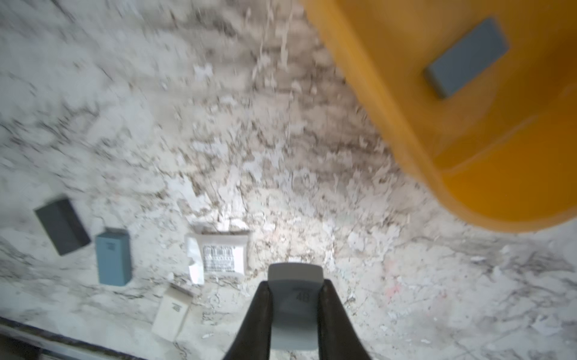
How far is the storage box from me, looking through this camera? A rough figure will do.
About 0.15 m
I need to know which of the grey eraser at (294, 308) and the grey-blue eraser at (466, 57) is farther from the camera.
The grey-blue eraser
